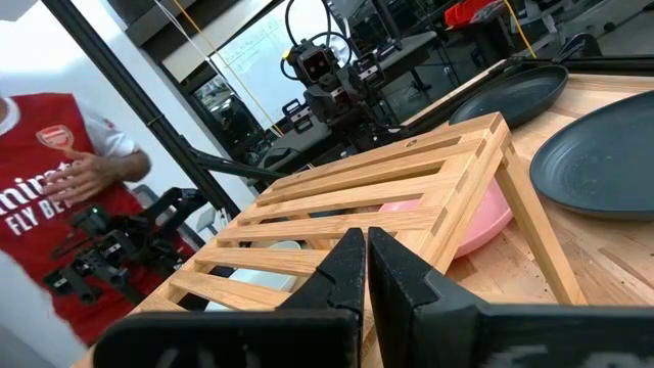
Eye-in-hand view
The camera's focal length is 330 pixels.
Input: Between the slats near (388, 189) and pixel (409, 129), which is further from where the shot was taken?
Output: Pixel (409, 129).
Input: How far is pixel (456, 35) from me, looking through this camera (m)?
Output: About 2.927 meters.
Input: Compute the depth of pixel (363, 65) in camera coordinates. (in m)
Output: About 0.586 meters.
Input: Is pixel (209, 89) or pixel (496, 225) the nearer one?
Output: Pixel (496, 225).
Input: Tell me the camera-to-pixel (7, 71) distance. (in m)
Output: About 2.222 meters.
